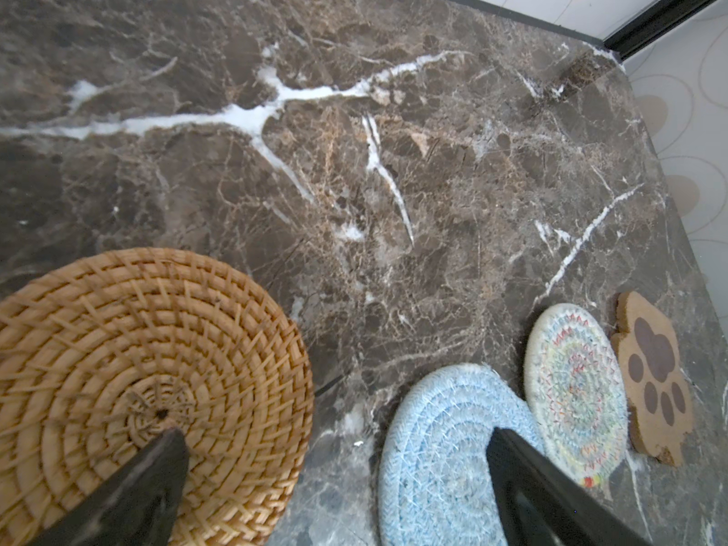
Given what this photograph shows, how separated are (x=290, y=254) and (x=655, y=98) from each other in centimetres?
57.6

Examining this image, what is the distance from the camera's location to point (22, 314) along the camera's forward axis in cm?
7.9

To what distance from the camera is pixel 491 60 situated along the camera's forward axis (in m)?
0.25

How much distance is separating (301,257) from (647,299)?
0.34 m

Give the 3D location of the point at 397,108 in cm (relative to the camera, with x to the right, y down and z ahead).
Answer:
(1.9, -9.2, 18.5)

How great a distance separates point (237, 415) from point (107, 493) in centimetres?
4.3

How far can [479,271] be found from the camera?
0.19 meters

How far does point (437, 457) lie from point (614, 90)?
1.449 ft

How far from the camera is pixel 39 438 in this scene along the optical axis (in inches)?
3.04

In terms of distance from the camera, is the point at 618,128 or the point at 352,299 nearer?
the point at 352,299

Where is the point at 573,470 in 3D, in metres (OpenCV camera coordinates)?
(0.123, 0.109, 0.191)

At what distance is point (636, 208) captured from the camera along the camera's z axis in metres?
0.34

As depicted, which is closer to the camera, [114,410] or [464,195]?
[114,410]

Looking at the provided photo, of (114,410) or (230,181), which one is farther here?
(230,181)

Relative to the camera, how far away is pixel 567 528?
0.07 m

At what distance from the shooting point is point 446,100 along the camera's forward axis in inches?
8.32

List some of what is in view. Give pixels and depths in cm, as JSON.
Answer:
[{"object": "rattan coaster", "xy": [108, 378], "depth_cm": 8.8}]

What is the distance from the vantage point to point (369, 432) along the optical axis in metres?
0.14
